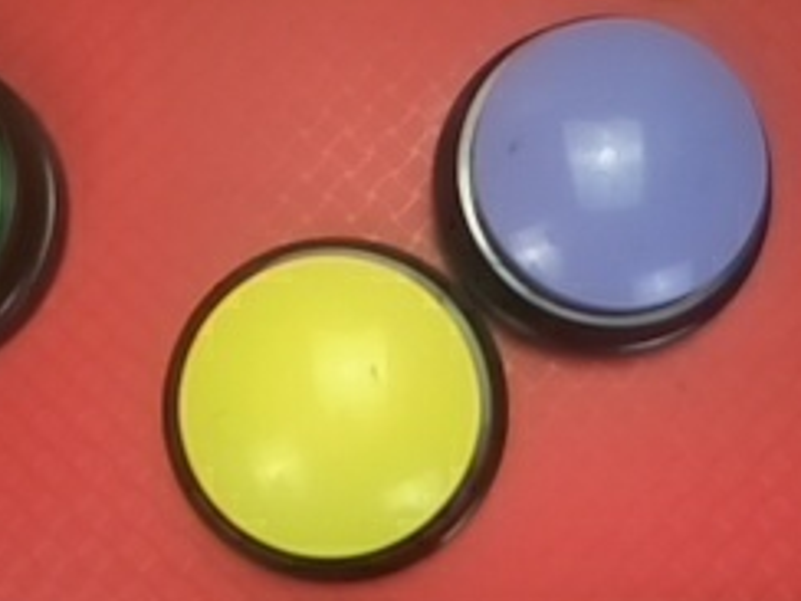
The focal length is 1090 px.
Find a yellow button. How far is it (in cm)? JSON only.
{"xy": [329, 389], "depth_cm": 24.4}
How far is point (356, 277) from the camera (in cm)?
24.9
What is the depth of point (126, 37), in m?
0.28
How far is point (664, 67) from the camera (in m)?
0.25
